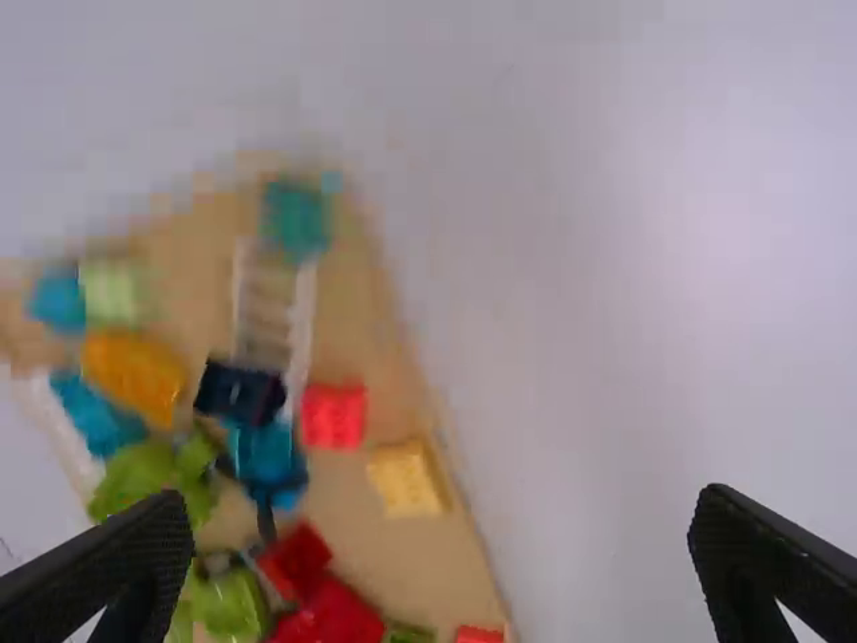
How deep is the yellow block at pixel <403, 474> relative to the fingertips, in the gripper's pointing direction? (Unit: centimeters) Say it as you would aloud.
Sixteen centimetres.
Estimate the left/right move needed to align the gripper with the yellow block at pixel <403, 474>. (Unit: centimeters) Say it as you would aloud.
Two centimetres left.
